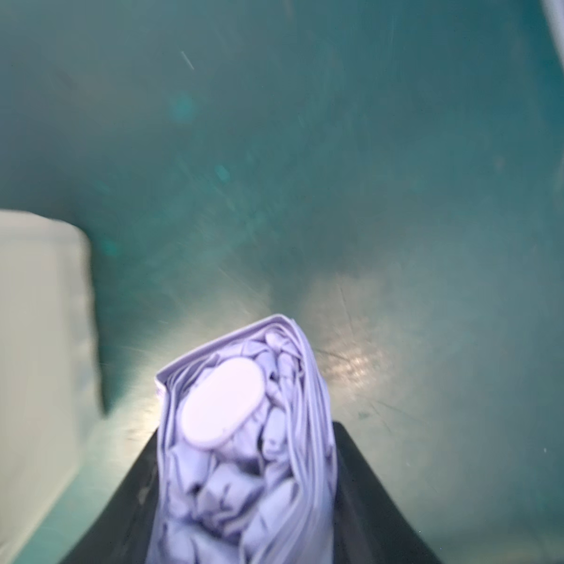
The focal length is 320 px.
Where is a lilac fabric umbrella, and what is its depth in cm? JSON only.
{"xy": [244, 494], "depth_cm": 6.7}
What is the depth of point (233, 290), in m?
0.244
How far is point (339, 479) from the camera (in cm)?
6.6
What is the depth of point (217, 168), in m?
0.236
